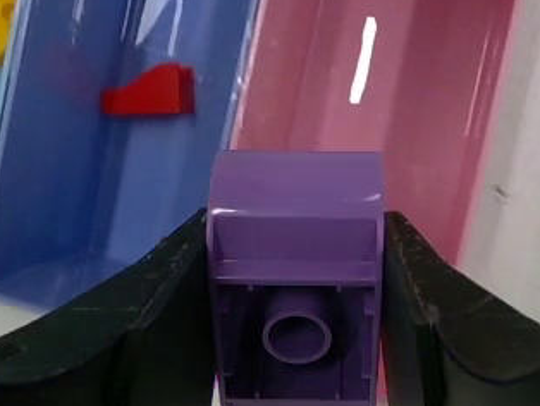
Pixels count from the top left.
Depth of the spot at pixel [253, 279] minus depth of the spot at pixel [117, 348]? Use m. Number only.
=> 0.044
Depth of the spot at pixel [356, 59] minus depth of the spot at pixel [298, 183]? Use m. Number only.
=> 0.130
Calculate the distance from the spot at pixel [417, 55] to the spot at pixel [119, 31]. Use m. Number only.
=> 0.117
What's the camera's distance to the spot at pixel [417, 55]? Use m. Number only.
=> 0.248
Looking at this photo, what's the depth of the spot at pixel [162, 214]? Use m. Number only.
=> 0.278
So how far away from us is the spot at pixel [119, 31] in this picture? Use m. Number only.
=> 0.267
